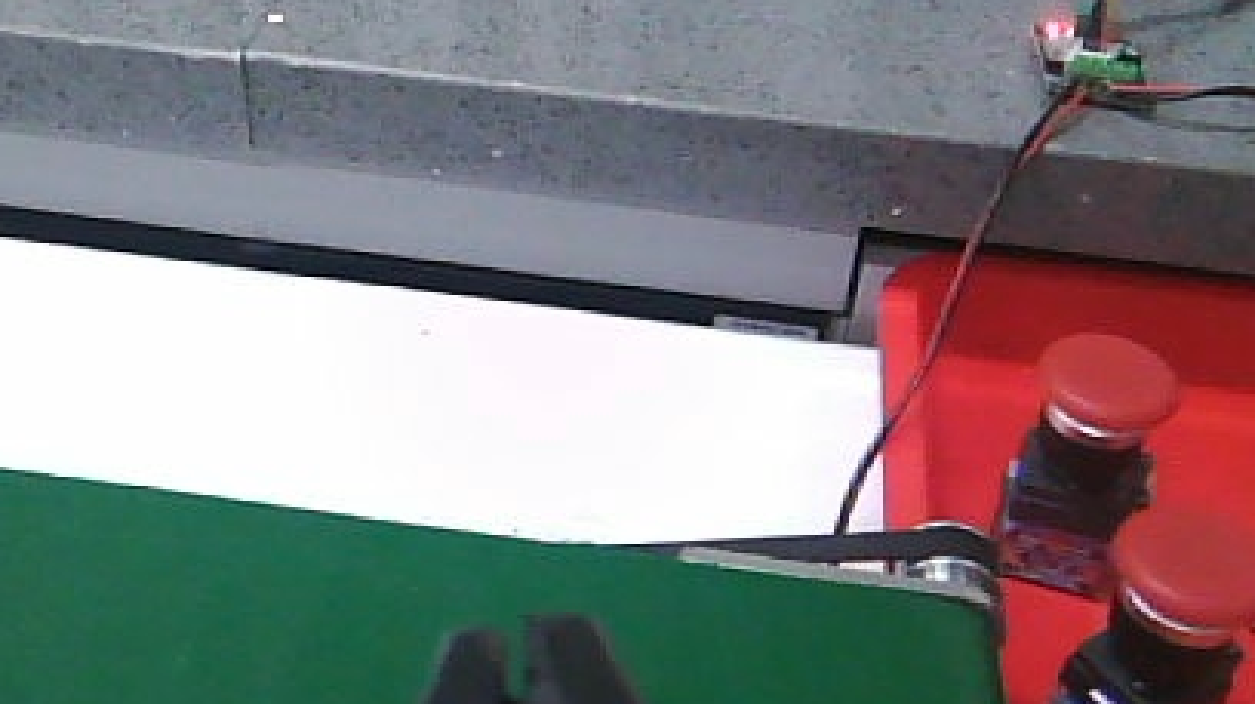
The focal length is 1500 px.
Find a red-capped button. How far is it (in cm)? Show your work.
Location: (1108, 382)
Edge pixels: (1041, 384), (1176, 384)
Size in the image = 1176 - 1041 = 135 px
True size: about 3.6 cm
Depth = focal length * true size / size in the image = 1500 * 3.6 / 135 = 40.0 cm
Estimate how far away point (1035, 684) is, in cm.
43.2
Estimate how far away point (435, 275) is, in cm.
57.9
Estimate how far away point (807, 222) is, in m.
0.520
